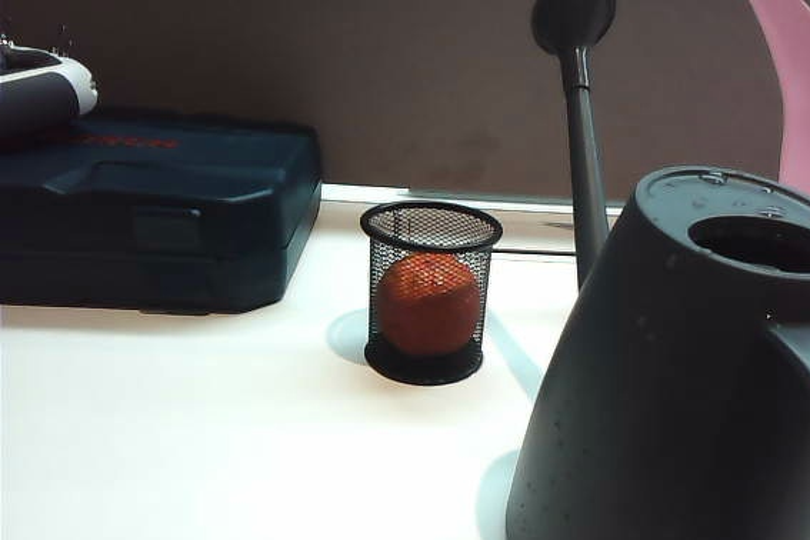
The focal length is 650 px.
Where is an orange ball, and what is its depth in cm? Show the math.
Location: (427, 293)
Opposite edges: (376, 305), (479, 305)
Size in the image = 479 - 376 = 103 px
Actual size ≈ 6.7 cm
Depth = focal length · actual size / size in the image = 650 · 6.7 / 103 = 42.3 cm
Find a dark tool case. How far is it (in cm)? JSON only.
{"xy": [150, 207], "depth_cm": 44.0}
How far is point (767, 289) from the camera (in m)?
0.196
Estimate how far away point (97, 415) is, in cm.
37.5
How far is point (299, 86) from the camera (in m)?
0.664
